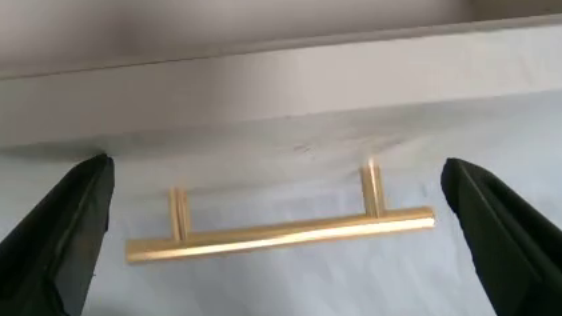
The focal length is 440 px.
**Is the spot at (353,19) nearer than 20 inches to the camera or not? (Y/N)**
Y.

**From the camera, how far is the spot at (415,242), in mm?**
I'd estimate 302 millimeters.

